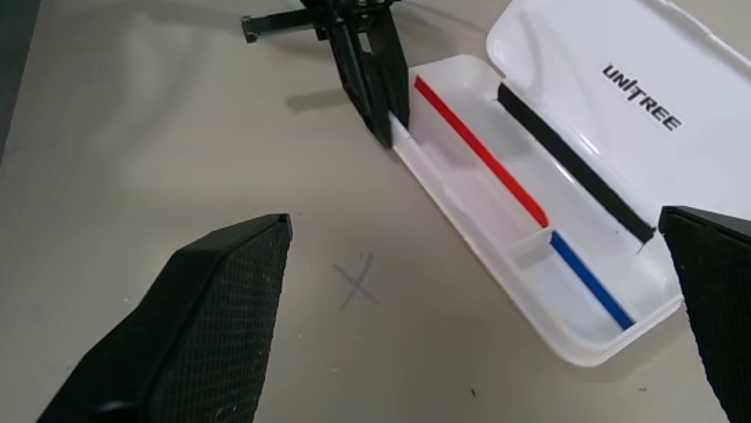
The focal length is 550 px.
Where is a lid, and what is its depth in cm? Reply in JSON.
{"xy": [677, 120], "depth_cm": 28.5}
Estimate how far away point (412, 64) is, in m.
0.366
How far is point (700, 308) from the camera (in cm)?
8.8
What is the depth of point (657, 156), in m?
0.292
